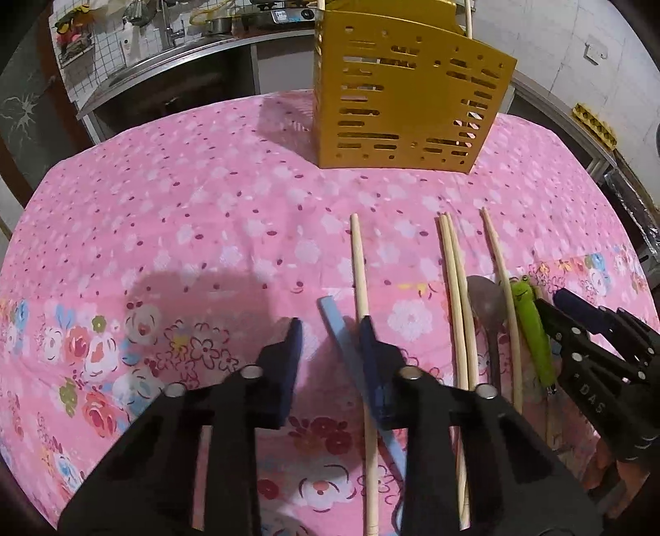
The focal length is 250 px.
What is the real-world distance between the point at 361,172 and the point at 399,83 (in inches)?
3.16

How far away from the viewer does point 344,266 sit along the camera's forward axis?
15.3 cm

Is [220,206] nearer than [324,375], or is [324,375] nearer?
[324,375]

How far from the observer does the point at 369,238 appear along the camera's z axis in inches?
6.48

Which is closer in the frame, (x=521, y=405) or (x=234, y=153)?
(x=521, y=405)

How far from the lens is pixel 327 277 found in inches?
5.86

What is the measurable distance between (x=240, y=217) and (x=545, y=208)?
0.301 meters

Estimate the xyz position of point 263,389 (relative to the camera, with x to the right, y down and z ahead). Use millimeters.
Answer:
(-21, 40, 72)

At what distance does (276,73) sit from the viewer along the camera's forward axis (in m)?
0.762

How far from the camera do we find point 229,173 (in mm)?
191

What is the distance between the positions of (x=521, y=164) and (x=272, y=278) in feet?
1.057

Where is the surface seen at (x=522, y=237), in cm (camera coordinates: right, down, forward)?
(16.8, -2.2, 17.5)

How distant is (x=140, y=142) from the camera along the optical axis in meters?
0.226

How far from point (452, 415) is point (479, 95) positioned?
21.1 centimetres

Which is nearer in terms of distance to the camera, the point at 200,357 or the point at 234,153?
the point at 200,357

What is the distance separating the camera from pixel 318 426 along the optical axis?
0.352 ft

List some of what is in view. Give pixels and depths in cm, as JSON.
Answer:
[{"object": "chopstick", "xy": [359, 268], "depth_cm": 15.1}, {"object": "pink tablecloth", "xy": [185, 230], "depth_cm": 16.1}, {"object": "yellow holder", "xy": [406, 88], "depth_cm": 14.2}, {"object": "blue utensil handle", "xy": [340, 326], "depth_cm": 13.4}, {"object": "green frog utensil", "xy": [532, 326], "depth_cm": 12.6}]

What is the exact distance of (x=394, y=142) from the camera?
18.4cm
